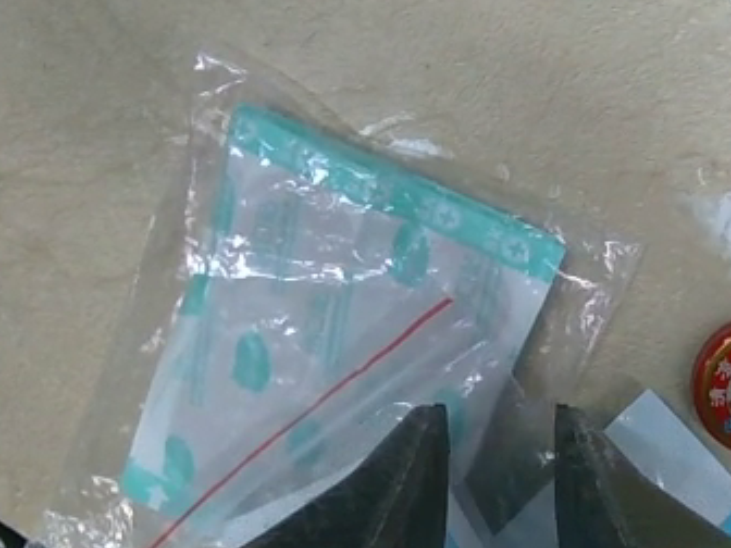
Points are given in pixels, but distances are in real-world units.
**Question:** distance from the spot at (35, 472) to the spot at (38, 512)? No need to be exact.
**Answer:** 1 cm or so.

**Question:** The spot at (516, 312): less than 7 cm from camera? (yes/no)
**Answer:** No

**Question:** Guess how far the spot at (38, 512) is from the lens. No need to be exact.
**Answer:** Estimated at 20 cm.

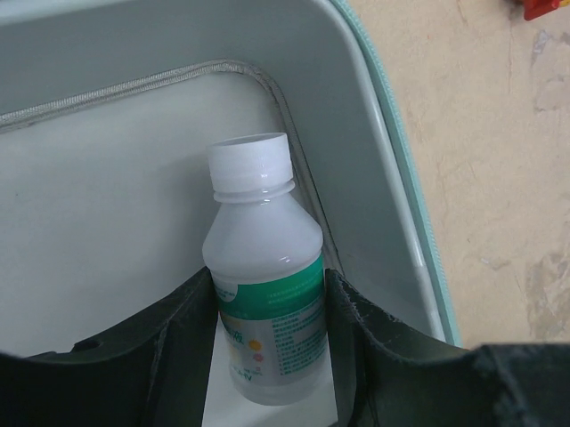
**Question:** distance from the spot at (275, 252) to the spot at (433, 124)? No need to be exact.
**Answer:** 16 cm or so.

**Question:** The spot at (92, 179): less than 10 cm from camera? (yes/no)
**Answer:** No

**Question:** Guess how far the spot at (99, 163) is from the lens. No need to be exact.
**Answer:** Estimated at 15 cm.

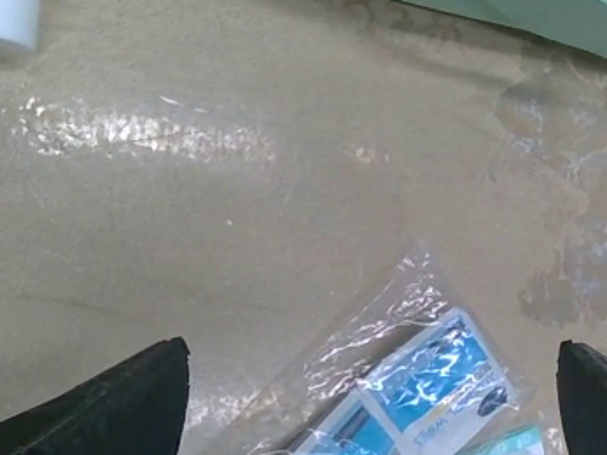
**Question:** distance from the spot at (541, 450) to the spot at (168, 100)? No need to be exact.
**Answer:** 21 cm or so.

**Question:** The spot at (133, 109): less than 10 cm from camera? (yes/no)
**Answer:** No

**Question:** Guess how far the spot at (233, 105) is from the lens. No need to be exact.
**Answer:** Estimated at 23 cm.

